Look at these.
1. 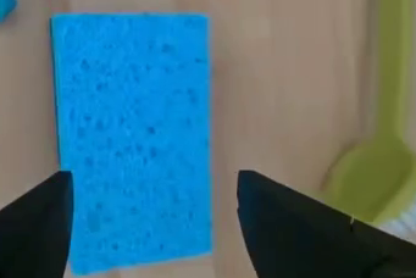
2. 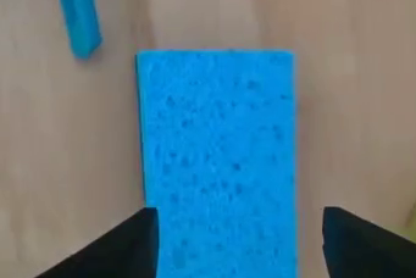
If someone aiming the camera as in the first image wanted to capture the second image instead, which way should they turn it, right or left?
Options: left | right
left
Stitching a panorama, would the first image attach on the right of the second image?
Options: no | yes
yes
